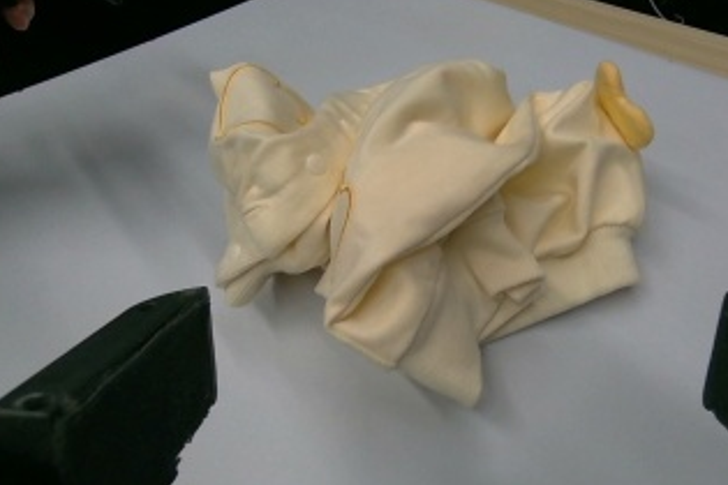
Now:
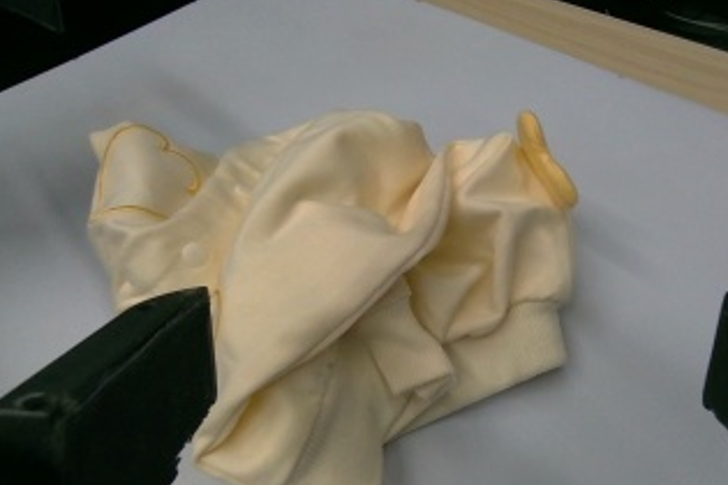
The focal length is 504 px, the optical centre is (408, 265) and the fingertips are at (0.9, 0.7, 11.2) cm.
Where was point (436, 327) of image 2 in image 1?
[526, 242]
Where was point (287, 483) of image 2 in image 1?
[407, 353]
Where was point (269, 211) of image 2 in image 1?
[389, 124]
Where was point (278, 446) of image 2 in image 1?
[401, 318]
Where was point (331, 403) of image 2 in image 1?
[441, 291]
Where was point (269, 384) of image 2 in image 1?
[396, 260]
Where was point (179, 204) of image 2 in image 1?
[297, 126]
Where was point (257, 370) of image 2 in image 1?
[388, 246]
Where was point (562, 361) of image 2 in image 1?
[636, 280]
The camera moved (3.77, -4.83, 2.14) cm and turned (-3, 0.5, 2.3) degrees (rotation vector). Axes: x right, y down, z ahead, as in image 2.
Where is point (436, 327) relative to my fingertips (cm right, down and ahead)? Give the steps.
Same point in image 1: (526, 242)
Lens distortion: small
Without the rotation = (526, 242) rotated by (3, -0.5, -2.3) degrees = (520, 211)
Shift in y = 211 - 327 = -116 px
Pixels from centre = 211 - 265 = -54 px
Depth = (focal length * move down - pixels from centre * move ahead) / shift = (504 * (-4.83) - (-54) * 2.14) / (-116) = (-2434.32 - (-115.56)) / (-116) = -2318.76 / (-116) = 20.0 cm
Right of the camera = (x - centre x) * depth / focal length = (436 - 408) * 20.0 / 504 = 1.1 cm
Down from the camera = (y - centre y) * depth / focal length = (327 - 265) * 20.0 / 504 = 2.5 cm
Offset = (right, down, depth) - fingertips = (1.1, 2.5, 20.0) - (0.9, 0.7, 11.2) = (0.2, 1.8, 8.8) cm
Is that point where the fingertips would close? no
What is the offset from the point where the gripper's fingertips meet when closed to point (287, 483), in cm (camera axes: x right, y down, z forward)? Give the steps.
Same point in image 1: (407, 353)
Lens distortion: small
Without the rotation = (407, 353) rotated by (3, -0.5, -2.3) degrees = (406, 326)
Shift in y = 326 - 483 = -157 px
Pixels from centre = 326 - 265 = 61 px
Depth = (focal length * move down - pixels from centre * move ahead) / shift = (504 * (-4.83) - 61 * 2.14) / (-157) = (-2434.32 - 130.54) / (-157) = -2564.86 / (-157) = 16.3 cm
Right of the camera = (x - centre x) * depth / focal length = (287 - 408) * 16.3 / 504 = -3.9 cm
Down from the camera = (y - centre y) * depth / focal length = (483 - 265) * 16.3 / 504 = 7.1 cm
Offset = (right, down, depth) - fingertips = (-3.9, 7.1, 16.3) - (0.9, 0.7, 11.2) = (-4.8, 6.4, 5.1) cm
Is that point where the fingertips would close? no
